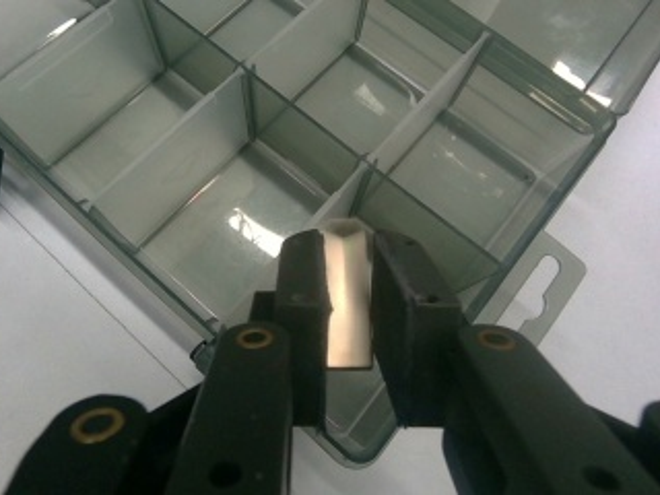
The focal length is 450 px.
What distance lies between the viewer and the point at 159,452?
0.196 feet

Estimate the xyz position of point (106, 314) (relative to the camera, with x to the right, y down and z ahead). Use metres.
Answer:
(-0.077, 0.023, 0.149)

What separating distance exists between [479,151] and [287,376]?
0.146 m

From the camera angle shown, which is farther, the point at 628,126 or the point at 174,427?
the point at 628,126

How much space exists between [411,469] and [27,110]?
0.552 feet

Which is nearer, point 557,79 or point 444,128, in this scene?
point 557,79

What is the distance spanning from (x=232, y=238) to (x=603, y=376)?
0.139 m

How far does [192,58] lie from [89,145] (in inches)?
2.07

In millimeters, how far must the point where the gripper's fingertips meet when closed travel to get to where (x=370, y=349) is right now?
26

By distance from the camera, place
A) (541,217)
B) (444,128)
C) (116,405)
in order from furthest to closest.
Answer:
(444,128) > (541,217) > (116,405)

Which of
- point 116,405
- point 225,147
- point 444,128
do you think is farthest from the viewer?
point 444,128

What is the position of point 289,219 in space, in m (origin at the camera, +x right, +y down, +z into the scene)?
(-0.015, -0.010, 0.165)

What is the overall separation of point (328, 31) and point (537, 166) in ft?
0.316

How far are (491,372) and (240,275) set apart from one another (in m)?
0.109

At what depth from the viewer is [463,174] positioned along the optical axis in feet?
0.581

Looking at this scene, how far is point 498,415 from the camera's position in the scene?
0.186 ft

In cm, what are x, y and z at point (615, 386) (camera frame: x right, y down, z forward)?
(9.9, 4.8, 16.0)

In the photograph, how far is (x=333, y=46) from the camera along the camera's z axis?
17.5 cm

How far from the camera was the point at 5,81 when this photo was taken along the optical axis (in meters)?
0.125

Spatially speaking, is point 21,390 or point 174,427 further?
point 21,390

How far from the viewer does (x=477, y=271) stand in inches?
5.21

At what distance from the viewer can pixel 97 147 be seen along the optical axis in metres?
0.166

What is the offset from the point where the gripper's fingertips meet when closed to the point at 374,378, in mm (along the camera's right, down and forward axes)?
(12, 37, 38)

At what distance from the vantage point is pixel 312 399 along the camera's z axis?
0.247 feet

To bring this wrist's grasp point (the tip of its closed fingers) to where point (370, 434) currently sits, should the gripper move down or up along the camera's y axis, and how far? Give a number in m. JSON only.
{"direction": "down", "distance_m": 0.042}

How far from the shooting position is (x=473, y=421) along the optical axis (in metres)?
0.064

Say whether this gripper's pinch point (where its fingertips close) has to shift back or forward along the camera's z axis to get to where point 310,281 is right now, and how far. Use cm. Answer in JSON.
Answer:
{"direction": "back", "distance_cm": 3.3}
